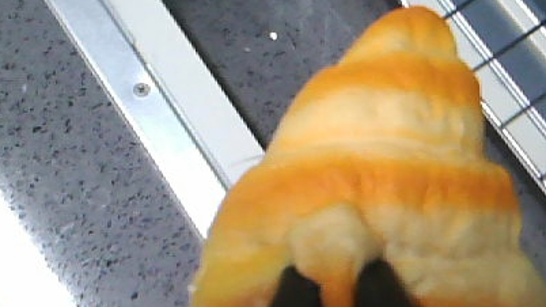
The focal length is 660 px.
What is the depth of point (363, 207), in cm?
11.8
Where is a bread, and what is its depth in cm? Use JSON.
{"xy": [374, 170], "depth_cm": 12.1}
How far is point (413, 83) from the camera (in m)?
0.13
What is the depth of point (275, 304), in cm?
9.8
